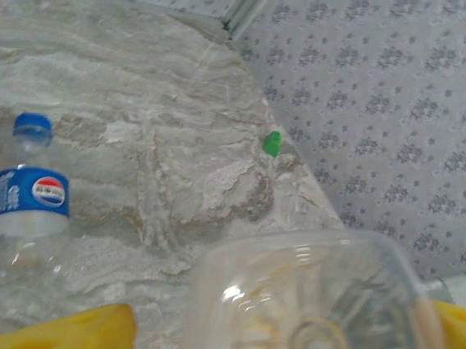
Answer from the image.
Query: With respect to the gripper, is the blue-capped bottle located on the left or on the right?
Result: left
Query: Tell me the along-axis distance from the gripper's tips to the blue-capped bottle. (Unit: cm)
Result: 17.1 centimetres
